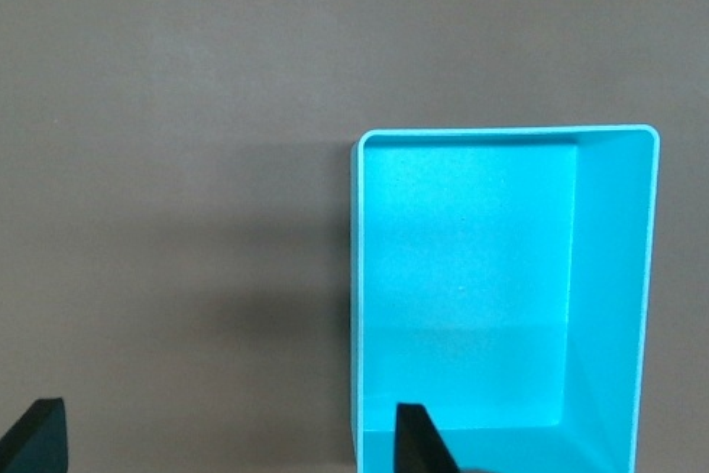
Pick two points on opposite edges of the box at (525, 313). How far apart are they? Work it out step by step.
Actual span ~ 24.3 cm
Opposite edges: (352, 313), (646, 313)
Apparent span = 646 - 352 = 294 px
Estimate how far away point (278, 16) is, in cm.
52.5
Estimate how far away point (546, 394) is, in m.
0.572
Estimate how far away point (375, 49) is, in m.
0.529
